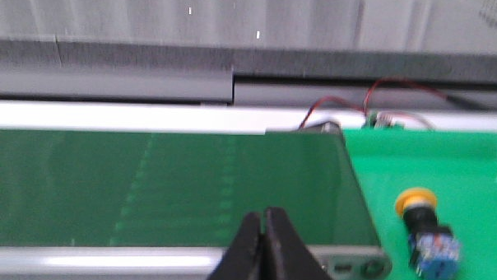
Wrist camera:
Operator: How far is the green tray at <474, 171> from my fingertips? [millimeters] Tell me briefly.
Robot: roughly 429 mm
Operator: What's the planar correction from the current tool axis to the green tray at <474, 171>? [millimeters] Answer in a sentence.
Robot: You'd move 240 mm to the right and 138 mm down.
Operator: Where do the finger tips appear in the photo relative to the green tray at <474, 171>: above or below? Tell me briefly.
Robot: In the photo, the finger tips are below the green tray at <474, 171>.
